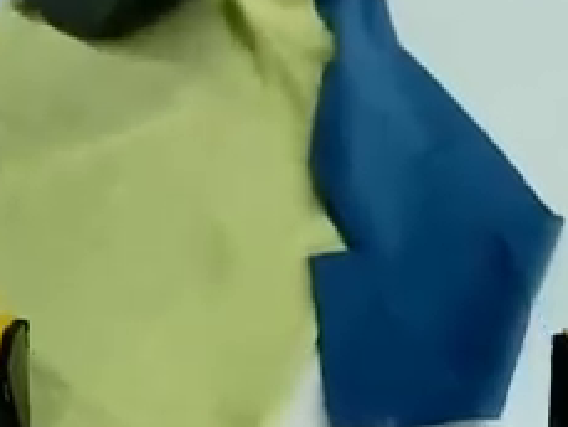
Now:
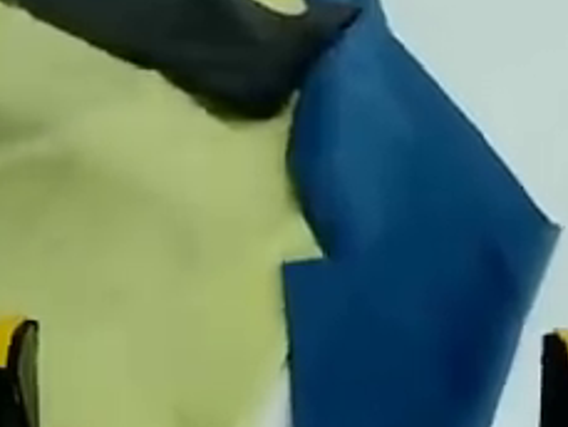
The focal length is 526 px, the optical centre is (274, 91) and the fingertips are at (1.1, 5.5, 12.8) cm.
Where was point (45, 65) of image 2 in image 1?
[70, 76]
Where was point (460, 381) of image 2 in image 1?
[475, 358]
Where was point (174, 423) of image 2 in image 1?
[211, 404]
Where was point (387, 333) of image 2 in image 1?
[407, 318]
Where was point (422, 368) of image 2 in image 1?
[441, 348]
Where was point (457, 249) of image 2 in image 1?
[469, 242]
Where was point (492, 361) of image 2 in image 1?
[504, 342]
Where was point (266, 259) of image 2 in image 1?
[293, 252]
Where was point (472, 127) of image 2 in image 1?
[480, 131]
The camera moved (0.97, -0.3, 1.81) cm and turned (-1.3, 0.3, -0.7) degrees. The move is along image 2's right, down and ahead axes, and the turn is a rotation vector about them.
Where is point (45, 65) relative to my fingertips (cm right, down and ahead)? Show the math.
Same point in image 1: (70, 76)
Lens distortion: too large to triangulate
Estimated depth: about 31.8 cm
Right of the camera: about -14.8 cm
Down from the camera: about -1.7 cm
From the fingertips = (right, down, depth) - fingertips = (-14.8, -1.7, 31.8) - (1.1, 5.5, 12.8) = (-15.9, -7.2, 19.0) cm
Between the fingers? no
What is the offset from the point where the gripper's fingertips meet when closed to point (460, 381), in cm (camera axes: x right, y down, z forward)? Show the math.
Same point in image 1: (475, 358)
Lens distortion: noticeable, but triangulation still works here
With the camera's turn undone = (475, 358) rotated by (1.3, -0.3, 0.7) degrees = (466, 345)
Shift in y = 345 - 381 = -36 px
Pixels from centre = 345 - 91 = 254 px
Depth = (focal length * move down - pixels from centre * move ahead) / shift = (526 * (-0.3) - 254 * 1.81) / (-36) = (-157.8 - 459.74) / (-36) = -617.54 / (-36) = 17.2 cm
Right of the camera: about 7.2 cm
Down from the camera: about 11.2 cm
From the fingertips = (right, down, depth) - fingertips = (7.2, 11.2, 17.2) - (1.1, 5.5, 12.8) = (6.1, 5.7, 4.4) cm
Between the fingers? no
